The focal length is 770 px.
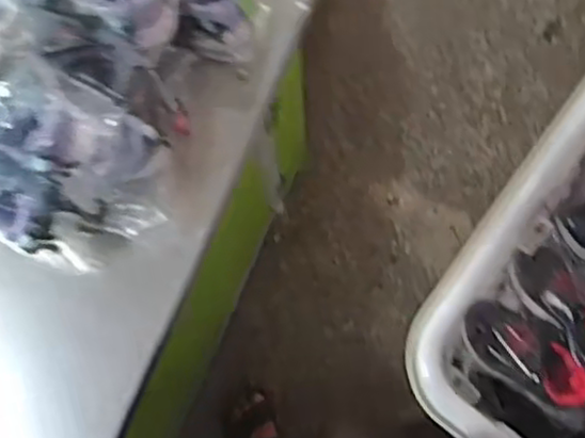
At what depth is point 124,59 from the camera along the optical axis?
790mm

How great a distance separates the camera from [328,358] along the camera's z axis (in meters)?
1.49

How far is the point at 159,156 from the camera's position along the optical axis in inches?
31.35

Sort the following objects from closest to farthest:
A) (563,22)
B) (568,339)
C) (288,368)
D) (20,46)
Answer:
1. (20,46)
2. (568,339)
3. (288,368)
4. (563,22)

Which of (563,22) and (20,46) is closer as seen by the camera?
(20,46)

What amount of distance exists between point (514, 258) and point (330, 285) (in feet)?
1.95

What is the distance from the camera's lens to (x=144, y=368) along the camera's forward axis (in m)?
0.81

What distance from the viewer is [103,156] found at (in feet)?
2.40

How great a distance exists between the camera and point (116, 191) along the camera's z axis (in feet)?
2.54

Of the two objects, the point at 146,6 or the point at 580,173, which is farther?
the point at 580,173

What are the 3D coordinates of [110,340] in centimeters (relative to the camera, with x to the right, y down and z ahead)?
(-18.6, 12.7, 81.3)

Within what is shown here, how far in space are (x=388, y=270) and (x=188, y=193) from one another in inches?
31.29

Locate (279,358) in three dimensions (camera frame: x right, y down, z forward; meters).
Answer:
(-0.024, 0.275, 1.508)

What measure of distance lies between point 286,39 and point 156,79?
0.16m

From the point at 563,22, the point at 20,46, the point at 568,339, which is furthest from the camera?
the point at 563,22

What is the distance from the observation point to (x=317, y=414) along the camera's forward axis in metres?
1.48

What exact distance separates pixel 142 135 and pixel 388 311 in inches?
33.98

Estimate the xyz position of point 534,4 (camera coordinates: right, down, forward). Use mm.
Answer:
(529, -467, 1671)

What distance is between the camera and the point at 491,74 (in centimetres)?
164.4

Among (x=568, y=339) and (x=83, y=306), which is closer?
(x=83, y=306)

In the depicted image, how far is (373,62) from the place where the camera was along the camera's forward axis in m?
1.61

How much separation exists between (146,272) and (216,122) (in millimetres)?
176

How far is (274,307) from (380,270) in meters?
0.23
